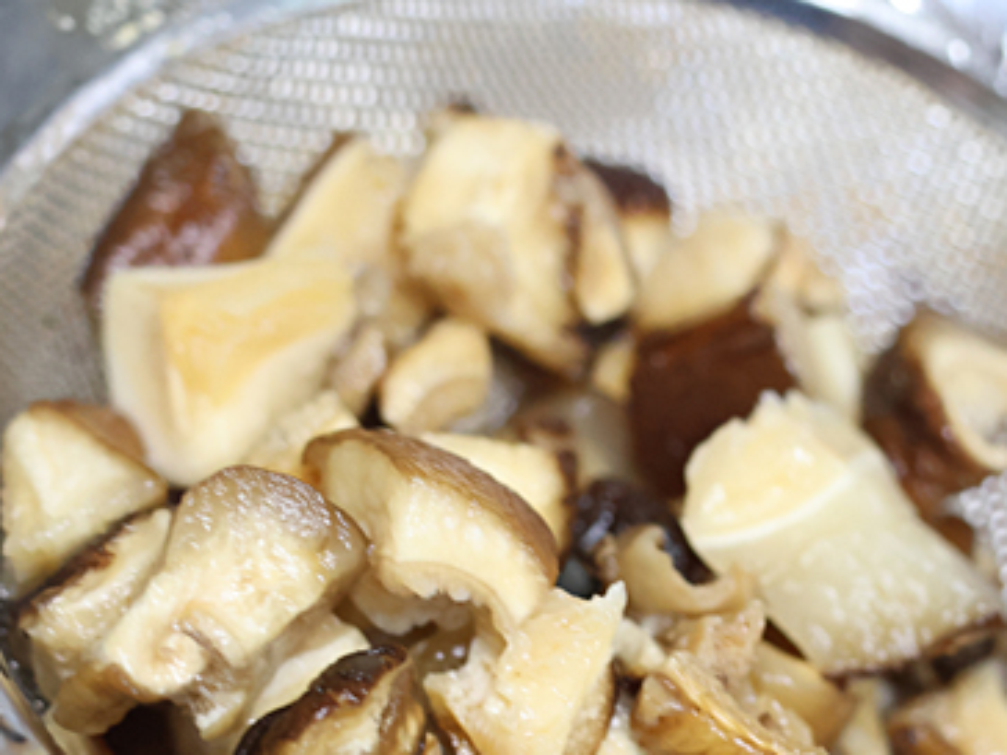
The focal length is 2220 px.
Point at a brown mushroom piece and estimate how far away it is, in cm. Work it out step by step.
Position in the image: (828, 540)
Edges: (712, 438), (944, 640)
Size in the image = sqrt((944 - 712)^2 + (640 - 438)^2) = 308 px
Real size ≈ 3.0 cm
Distance = focal length * real size / size in the image = 2220 * 3.0 / 308 = 21.6 cm
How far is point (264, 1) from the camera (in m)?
0.249
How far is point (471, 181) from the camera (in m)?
0.231
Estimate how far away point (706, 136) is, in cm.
28.0
